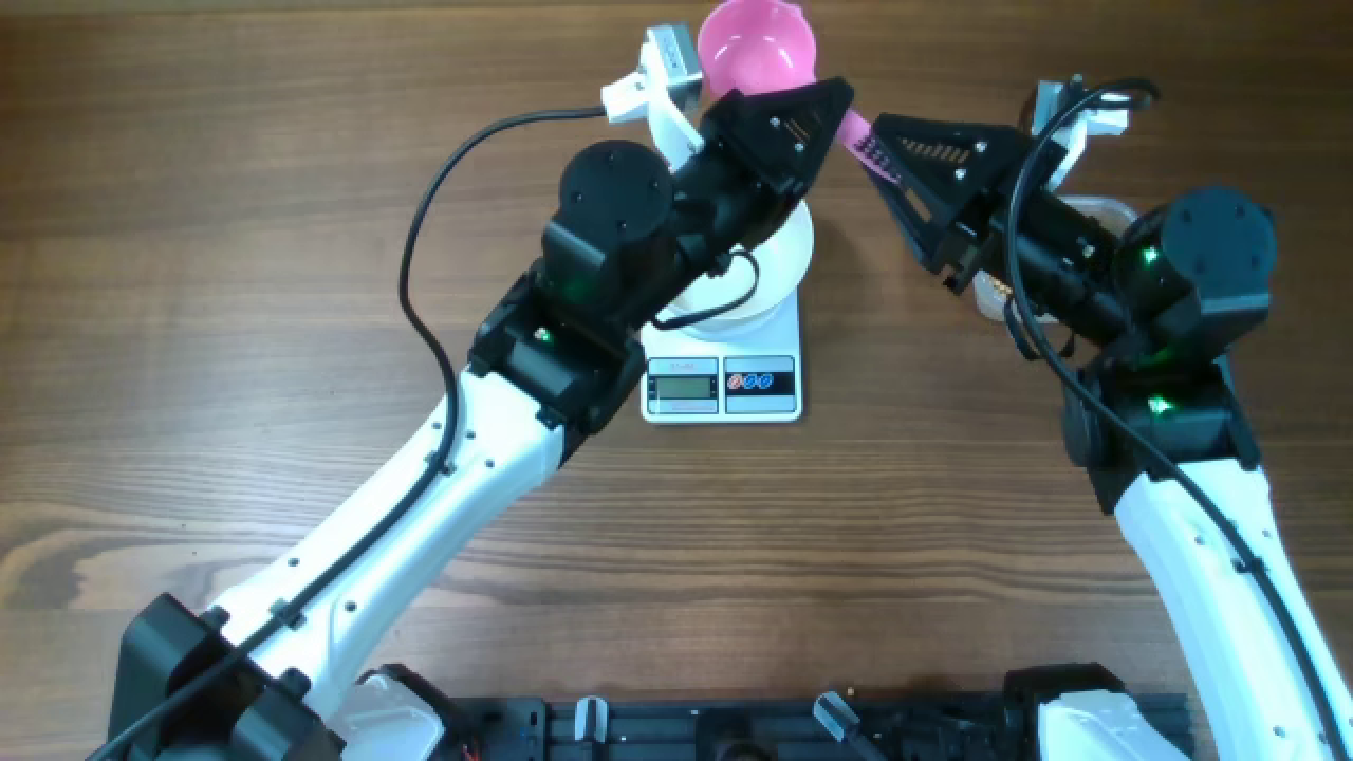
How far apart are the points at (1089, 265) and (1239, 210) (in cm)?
8.6
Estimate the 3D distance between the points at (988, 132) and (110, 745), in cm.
54.6
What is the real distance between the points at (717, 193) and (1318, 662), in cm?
37.2
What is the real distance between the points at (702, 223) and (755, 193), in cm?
3.7
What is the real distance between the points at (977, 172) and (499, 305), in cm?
28.3
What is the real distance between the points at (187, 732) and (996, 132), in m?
0.519
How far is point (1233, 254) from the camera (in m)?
0.466
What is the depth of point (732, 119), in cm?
52.7
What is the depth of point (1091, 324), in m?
0.551
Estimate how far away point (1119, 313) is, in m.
0.540
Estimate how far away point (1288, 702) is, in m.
0.429
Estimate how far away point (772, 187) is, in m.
0.530
